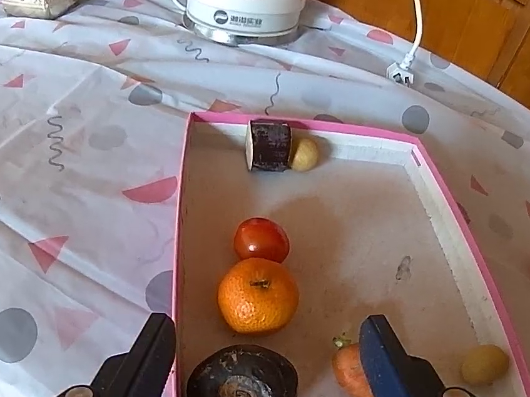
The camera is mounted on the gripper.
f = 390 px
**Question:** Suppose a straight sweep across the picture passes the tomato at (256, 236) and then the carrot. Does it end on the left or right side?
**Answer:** Right.

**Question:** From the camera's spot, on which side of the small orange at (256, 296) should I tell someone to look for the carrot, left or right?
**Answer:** Right.

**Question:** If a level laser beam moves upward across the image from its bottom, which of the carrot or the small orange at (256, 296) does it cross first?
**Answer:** The carrot.

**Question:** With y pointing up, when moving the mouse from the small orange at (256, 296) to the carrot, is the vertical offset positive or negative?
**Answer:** Negative.

